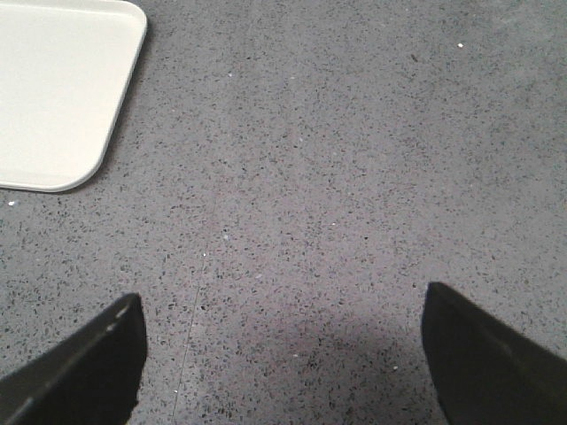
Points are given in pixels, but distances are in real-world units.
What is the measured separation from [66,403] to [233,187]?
0.277 metres

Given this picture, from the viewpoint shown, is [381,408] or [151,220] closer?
[381,408]

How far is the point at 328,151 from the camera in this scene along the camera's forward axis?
37.1 cm

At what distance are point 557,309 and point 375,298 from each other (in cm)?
12.9

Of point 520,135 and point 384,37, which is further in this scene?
point 384,37

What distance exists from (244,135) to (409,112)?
5.98 inches

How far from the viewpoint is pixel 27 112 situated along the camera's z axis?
379 mm

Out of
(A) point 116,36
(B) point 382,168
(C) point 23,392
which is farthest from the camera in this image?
(A) point 116,36

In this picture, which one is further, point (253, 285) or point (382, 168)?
point (382, 168)

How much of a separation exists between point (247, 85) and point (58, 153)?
173 mm

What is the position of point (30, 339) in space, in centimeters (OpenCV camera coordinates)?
(-16.4, 9.0, 28.8)

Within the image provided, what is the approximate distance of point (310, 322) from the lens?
0.984ft

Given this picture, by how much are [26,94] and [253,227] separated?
0.241 m

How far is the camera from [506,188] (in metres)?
0.360

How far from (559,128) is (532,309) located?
0.587 feet

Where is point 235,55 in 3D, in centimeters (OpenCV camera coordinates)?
(-4.4, -14.3, 42.5)

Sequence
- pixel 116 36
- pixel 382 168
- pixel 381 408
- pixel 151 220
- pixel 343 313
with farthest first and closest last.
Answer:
pixel 116 36 → pixel 382 168 → pixel 151 220 → pixel 343 313 → pixel 381 408

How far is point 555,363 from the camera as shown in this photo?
0.077 m

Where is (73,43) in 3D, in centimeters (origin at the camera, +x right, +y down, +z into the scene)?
(-19.9, -15.2, 42.2)

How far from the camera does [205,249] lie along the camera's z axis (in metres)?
0.324

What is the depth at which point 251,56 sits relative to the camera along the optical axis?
16.73 inches

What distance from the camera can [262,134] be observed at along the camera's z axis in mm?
378

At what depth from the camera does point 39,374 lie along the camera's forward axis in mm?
78
